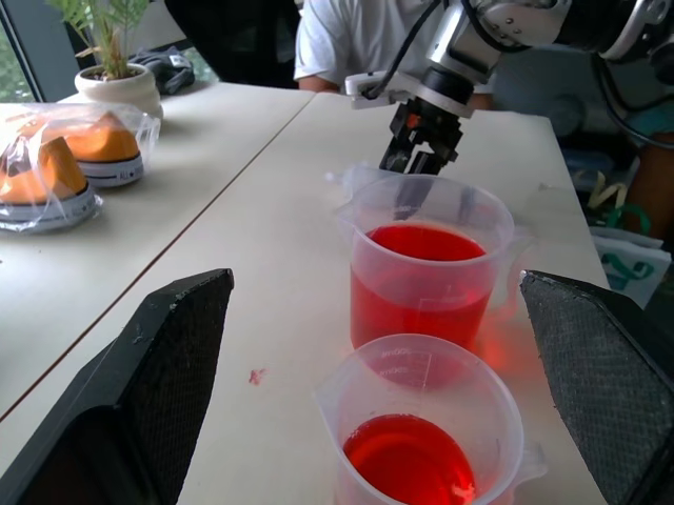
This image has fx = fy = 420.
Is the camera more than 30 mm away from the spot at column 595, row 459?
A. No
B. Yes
B. Yes
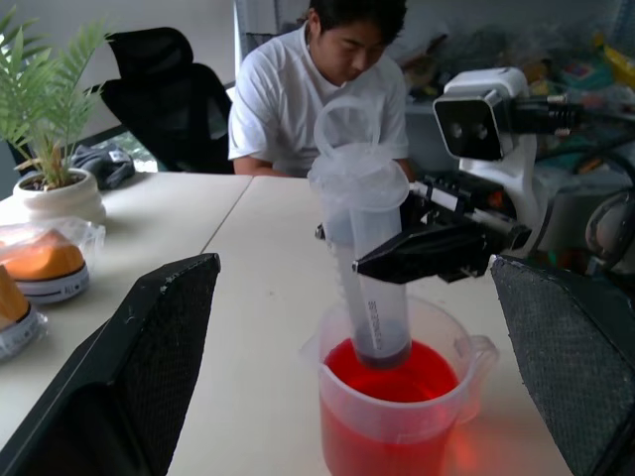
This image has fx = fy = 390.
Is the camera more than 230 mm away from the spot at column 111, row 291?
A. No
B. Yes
B. Yes
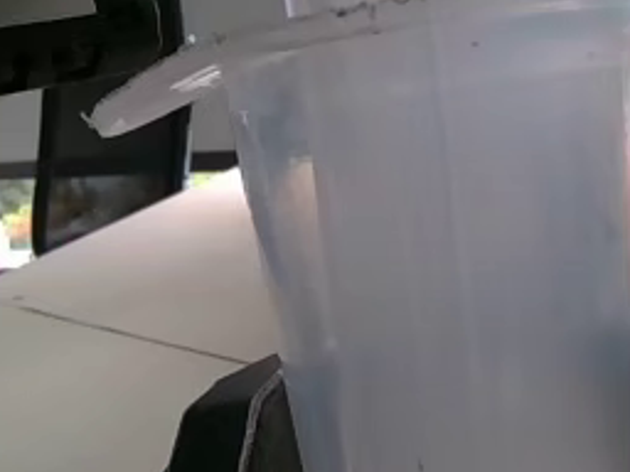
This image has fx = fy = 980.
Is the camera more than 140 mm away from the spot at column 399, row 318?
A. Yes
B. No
B. No
